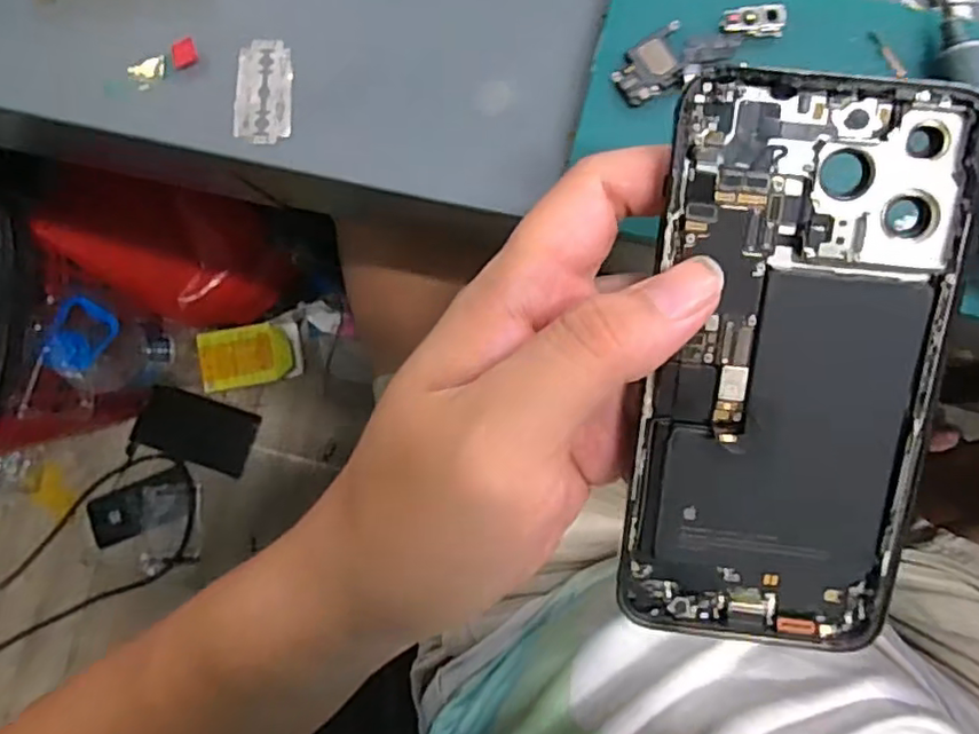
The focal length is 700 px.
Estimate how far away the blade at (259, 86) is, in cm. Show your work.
Endpoints: (265, 39), (261, 145)
Physical size ≈ 4.2 cm
Size in pixels = √((265 − 261)² + (145 − 39)²) = 106 px
Distance from the camera = focal length × physical size / size in pixels = 700 × 4.2 / 106 = 27.7 cm
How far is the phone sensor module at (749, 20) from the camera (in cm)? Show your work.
Endpoints: (719, 20), (787, 20)
Physical size ≈ 2.5 cm
Size in pixels = 787 − 719 = 68 px
Distance from the camera = focal length × physical size / size in pixels = 700 × 2.5 / 68 = 25.7 cm
